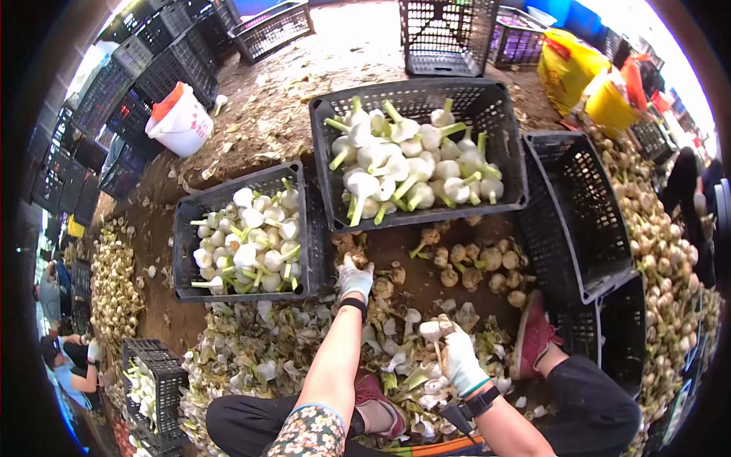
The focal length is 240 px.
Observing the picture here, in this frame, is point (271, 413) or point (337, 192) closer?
point (271, 413)

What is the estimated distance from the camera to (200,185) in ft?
2.17

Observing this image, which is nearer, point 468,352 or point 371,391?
point 468,352

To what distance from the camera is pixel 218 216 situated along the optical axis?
0.57m

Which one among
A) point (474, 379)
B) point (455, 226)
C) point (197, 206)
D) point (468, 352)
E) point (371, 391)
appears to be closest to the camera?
point (474, 379)

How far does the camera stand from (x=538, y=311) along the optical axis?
490 mm

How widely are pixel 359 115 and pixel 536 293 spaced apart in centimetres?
63.4

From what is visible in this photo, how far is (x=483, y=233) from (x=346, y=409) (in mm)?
573

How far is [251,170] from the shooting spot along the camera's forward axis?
0.68 metres

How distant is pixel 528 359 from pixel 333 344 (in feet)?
1.62

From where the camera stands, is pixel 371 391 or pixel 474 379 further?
pixel 371 391

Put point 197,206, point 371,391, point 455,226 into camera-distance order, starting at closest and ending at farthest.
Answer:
point 371,391 < point 197,206 < point 455,226

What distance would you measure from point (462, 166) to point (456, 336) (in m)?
0.37

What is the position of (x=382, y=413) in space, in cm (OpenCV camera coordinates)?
(1.6, 41.0, 44.0)

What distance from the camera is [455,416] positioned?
0.967 ft

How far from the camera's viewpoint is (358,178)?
43.7 cm

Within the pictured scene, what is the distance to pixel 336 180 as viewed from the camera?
0.56 m

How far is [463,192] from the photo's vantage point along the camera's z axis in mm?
472

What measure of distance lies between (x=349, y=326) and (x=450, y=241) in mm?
589

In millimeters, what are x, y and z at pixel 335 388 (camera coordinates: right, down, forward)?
(-56, 212, 281)

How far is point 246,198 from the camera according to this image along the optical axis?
509mm

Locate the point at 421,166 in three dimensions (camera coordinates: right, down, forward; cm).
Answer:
(9.8, -15.6, 48.2)

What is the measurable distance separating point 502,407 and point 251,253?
1.884 feet
